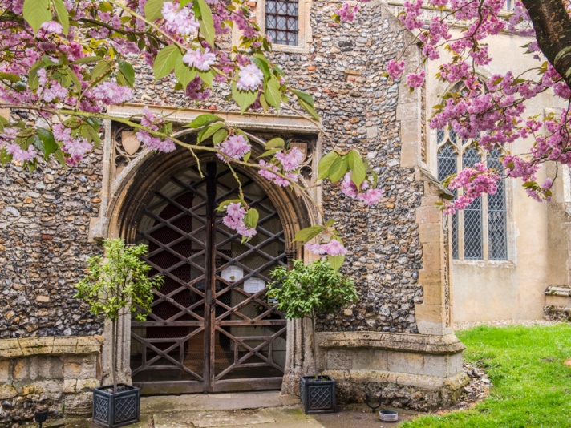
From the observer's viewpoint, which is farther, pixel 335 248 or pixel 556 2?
pixel 556 2

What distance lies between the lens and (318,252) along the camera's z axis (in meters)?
2.26

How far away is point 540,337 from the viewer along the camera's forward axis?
9.00 metres

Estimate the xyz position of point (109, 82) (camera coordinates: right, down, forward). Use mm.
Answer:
(-1117, -837, 3161)

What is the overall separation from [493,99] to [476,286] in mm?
7976

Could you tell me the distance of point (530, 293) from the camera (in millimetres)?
12494

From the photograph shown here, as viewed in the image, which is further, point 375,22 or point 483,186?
point 375,22

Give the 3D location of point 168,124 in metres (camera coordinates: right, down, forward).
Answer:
(-0.60, -0.46, 2.57)

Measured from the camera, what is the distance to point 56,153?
8.94 feet

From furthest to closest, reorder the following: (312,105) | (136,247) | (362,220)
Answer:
(362,220) → (136,247) → (312,105)

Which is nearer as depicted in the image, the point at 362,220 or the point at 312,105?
the point at 312,105

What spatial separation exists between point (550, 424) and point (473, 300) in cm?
711

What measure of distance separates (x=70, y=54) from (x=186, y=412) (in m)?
4.19

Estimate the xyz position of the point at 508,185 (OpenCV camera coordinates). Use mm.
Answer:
(5592, -716, 12720)

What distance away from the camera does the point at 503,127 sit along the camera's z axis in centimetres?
530

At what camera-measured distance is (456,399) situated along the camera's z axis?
20.1 ft

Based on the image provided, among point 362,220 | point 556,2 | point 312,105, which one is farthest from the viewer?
point 362,220

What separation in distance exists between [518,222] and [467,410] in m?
8.15

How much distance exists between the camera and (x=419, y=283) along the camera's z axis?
6.42 m

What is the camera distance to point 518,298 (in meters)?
12.3

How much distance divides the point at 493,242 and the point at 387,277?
701 cm

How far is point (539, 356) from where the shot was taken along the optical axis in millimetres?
7654

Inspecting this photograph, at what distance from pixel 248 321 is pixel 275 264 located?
35.1 inches
